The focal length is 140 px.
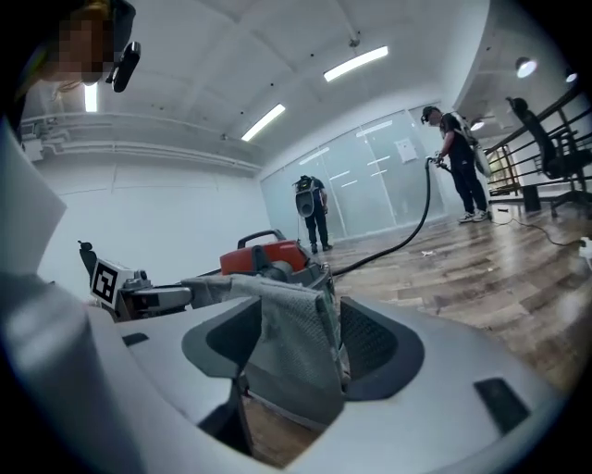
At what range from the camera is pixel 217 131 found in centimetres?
257.3

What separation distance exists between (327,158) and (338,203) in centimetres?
116.4

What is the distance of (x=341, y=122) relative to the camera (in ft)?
9.29

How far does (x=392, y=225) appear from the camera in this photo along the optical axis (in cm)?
269.7

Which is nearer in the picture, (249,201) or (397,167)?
(397,167)

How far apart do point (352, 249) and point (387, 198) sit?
5.153ft

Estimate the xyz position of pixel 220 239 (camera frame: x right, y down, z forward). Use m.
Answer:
(-2.007, 0.139, 3.393)

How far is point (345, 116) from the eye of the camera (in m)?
2.74

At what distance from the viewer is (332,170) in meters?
3.23

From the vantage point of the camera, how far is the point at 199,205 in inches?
120.35

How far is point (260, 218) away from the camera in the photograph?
452.4cm

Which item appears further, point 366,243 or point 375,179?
point 375,179

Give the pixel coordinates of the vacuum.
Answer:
(265,257)

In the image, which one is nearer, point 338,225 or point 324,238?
point 324,238

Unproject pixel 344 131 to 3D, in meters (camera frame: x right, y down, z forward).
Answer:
(1.149, -2.477, 2.854)

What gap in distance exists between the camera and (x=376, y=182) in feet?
8.98

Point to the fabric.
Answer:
(296, 343)

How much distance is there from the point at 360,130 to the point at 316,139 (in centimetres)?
113.3

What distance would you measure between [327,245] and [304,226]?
4.371 ft
